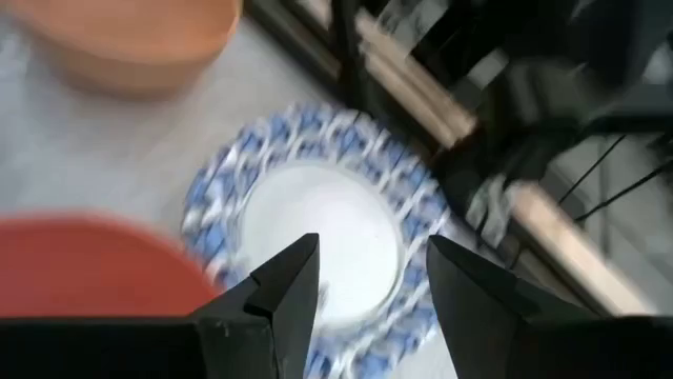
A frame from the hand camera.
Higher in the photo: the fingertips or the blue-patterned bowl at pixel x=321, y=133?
In the photo, the blue-patterned bowl at pixel x=321, y=133 appears higher than the fingertips.

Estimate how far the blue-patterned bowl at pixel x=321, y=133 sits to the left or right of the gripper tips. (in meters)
For the fingers to line up with the blue-patterned bowl at pixel x=321, y=133, the hand should shift 0.027m left.

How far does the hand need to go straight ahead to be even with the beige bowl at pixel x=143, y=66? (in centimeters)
Looking down the gripper's axis, the fingertips are behind the beige bowl at pixel x=143, y=66 by 12.4cm.

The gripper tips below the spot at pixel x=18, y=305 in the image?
No.

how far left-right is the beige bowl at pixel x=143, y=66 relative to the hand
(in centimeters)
Taken left-right from the claw, the beige bowl at pixel x=143, y=66 is located 13.1cm left.

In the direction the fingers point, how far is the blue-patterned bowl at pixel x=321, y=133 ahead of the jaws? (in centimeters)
Along the tool axis, the blue-patterned bowl at pixel x=321, y=133 sits beyond the tool tip by 19.1cm.

